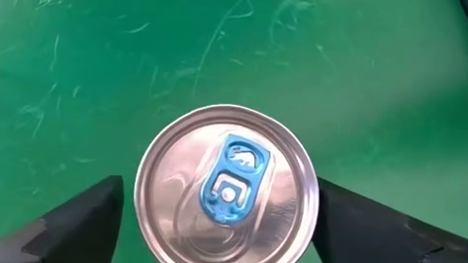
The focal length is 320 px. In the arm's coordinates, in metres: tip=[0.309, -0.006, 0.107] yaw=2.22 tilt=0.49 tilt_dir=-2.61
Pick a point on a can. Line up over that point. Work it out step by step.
Can: pixel (227, 197)
Spot straight below the gripper: (222, 195)
Error right in the image ≈ -0.001 m
Error up in the image ≈ -0.001 m
Image right, in the arm's axes = (cos(yaw), sin(yaw)) = (cos(2.22), sin(2.22)) = (-0.605, 0.797)
Image up, in the arm's axes = (-sin(yaw), cos(yaw)) = (-0.797, -0.605)
Move = error right × image right + error up × image up = -0.001 × (-0.605, 0.797) + (-0.001) × (-0.797, -0.605) = (0.001, 0.000) m
New position = tip + move = (0.309, -0.006) + (0.001, 0.000) = (0.310, -0.006) m
Length of the move = √(0.001² + 0.000²) = 0.001 m
Already lined up (within 0.02 m)? 0.001 < 0.02, so yes
